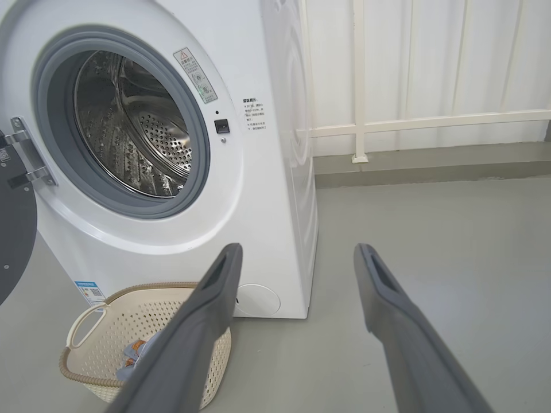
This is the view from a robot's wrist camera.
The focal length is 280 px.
Input: Work out which of the surface at (520, 175) and the surface at (81, 347) is closer to the camera.
Output: When the surface at (520, 175) and the surface at (81, 347) are compared by distance to the camera, the closer is the surface at (81, 347).
Input: What's the as-the-crow-flies distance from the white railing at (467, 120) to the surface at (470, 31) in millimeters?
Output: Straight-line distance, the white railing at (467, 120) to the surface at (470, 31): 317 mm.
Input: From the camera, how far is the white railing at (467, 120) in millimeters?
Output: The distance from the camera to the white railing at (467, 120) is 1087 mm.
Input: What is the depth value of the surface at (470, 31) in millimeters?
Output: Measured from the camera, the surface at (470, 31) is 981 mm away.
Input: Estimate how far from the lens the surface at (547, 31) is. Answer in millimeters.
Output: The surface at (547, 31) appears at a camera distance of 923 mm.
Input: Report the depth value at the surface at (296, 61). Answer in millimeters.
Output: The surface at (296, 61) is at a depth of 602 mm.
Input: Depth to the surface at (210, 153), please. Answer in millimeters.
Output: From the viewpoint of this photo, the surface at (210, 153) is 488 mm away.
